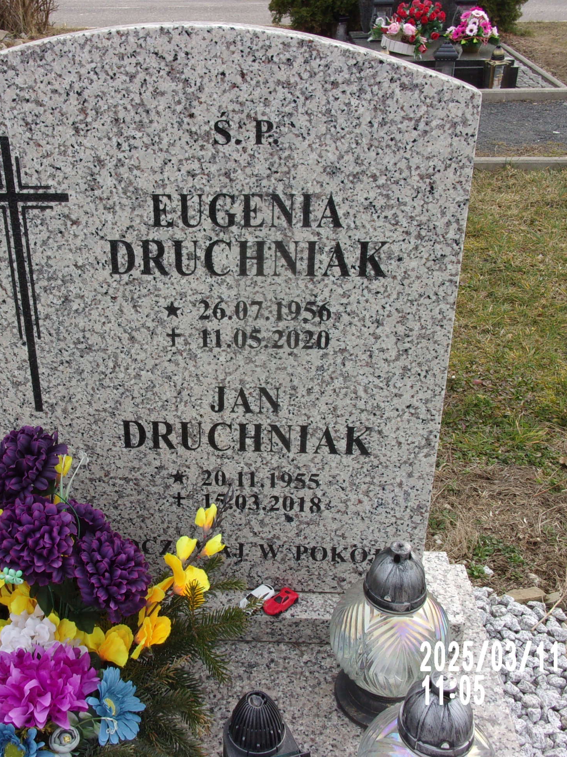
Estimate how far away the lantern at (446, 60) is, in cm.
569.7
